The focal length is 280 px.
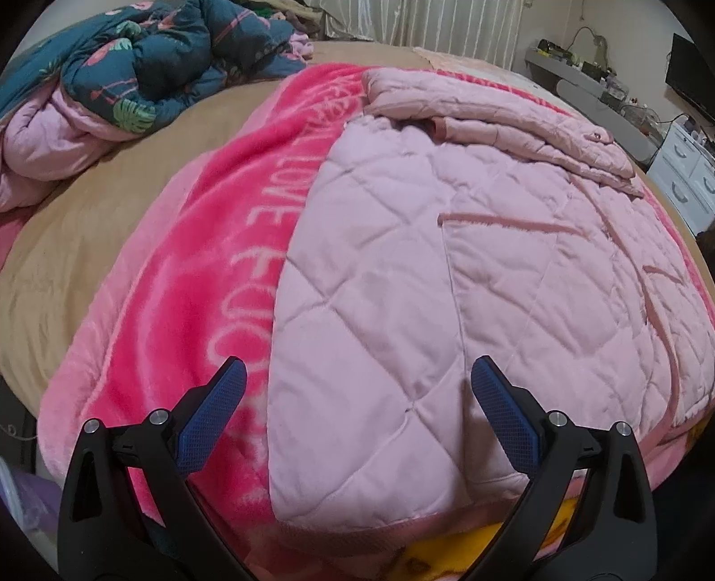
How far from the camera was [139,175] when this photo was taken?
0.30 meters

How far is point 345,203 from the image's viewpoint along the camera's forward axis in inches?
6.92

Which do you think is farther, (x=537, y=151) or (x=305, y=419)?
(x=537, y=151)

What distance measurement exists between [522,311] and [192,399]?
152 mm

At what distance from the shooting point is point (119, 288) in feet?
0.52

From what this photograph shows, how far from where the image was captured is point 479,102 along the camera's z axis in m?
0.24

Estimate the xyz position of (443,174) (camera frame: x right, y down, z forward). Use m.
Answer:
(0.073, -0.097, 0.210)

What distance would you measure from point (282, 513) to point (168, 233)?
0.21 meters

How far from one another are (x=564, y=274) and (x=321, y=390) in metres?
0.15

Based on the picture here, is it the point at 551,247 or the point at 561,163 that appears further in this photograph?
the point at 561,163

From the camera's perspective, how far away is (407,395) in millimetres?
111

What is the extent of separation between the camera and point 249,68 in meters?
0.52

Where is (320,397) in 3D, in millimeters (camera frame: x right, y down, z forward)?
(-15, 45, 109)

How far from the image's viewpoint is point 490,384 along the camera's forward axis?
0.09 m

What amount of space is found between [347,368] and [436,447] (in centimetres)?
5.2

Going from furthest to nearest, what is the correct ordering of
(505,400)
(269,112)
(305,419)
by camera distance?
(269,112) > (305,419) > (505,400)

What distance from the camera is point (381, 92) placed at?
0.29 m

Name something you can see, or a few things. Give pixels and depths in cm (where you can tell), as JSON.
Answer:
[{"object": "pink quilted jacket", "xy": [447, 267], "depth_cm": 14.8}, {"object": "crumpled teal floral quilt", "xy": [147, 74]}]
